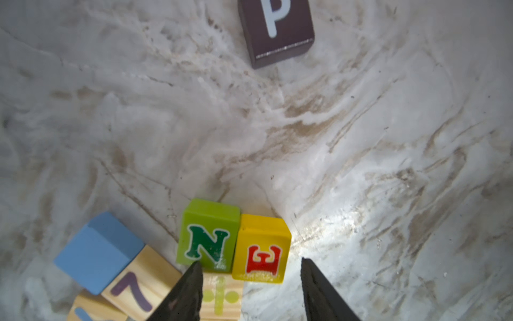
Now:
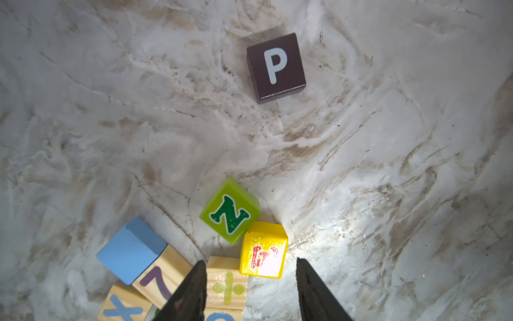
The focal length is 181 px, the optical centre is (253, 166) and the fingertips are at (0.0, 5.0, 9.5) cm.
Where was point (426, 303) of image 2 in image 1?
[446, 304]
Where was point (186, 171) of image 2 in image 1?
[165, 155]
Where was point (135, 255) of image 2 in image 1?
[104, 258]
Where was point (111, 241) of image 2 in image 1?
[72, 242]
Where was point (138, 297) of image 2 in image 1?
[109, 309]
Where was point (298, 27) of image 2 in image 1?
out of view
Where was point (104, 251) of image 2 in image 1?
[62, 256]
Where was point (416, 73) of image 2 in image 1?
[448, 30]
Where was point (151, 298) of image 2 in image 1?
[125, 309]
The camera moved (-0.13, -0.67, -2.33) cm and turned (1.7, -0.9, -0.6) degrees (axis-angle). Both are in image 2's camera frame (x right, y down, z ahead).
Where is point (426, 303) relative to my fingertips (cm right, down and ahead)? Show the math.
Match in image 1: (446, 304)
Lens distortion: small
With the camera's turn undone = (446, 304) rotated by (-1.7, 0.9, 0.6) degrees = (455, 317)
Disparity in x = 455 − 426 = 29 px
Pixels from centre = 455 − 253 = 202 px
Depth = (focal length × move right − pixels from centre × move ahead) ÷ disparity = (181 × (-0.13) − 202 × (-2.33)) ÷ 29 = (-23.53 − (-470.66)) ÷ 29 = 447.13 ÷ 29 = 15.4 cm
Right of the camera ≈ 14.9 cm
Down from the camera ≈ 11.0 cm
Offset = (right, down, depth) − fingertips = (14.9, 11.0, 15.4) − (0.0, 5.0, 9.5) = (14.9, 6.0, 5.9) cm
Is that point where the fingertips would close? no
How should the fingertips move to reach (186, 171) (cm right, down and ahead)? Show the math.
Match in image 1: (165, 155)
Lens distortion: small
With the camera's turn undone = (165, 155) rotated by (-1.7, 0.9, 0.6) degrees = (169, 160)
Disparity in x = 169 − 186 = -17 px
Pixels from centre = 169 − 253 = -84 px
Depth = (focal length × move right − pixels from centre × move ahead) ÷ disparity = (181 × (-0.13) − (-84) × (-2.33)) ÷ (-17) = (-23.53 − 195.72) ÷ (-17) = -219.25 ÷ (-17) = 12.9 cm
Right of the camera = (x − centre x) × depth ÷ focal length = (186 − 253) × 12.9 ÷ 181 = -4.8 cm
Down from the camera = (y − centre y) × depth ÷ focal length = (171 − 166) × 12.9 ÷ 181 = 0.4 cm
Offset = (right, down, depth) − fingertips = (-4.8, 0.4, 12.9) − (0.0, 5.0, 9.5) = (-4.8, -4.6, 3.4) cm
Is that point where the fingertips would close? no
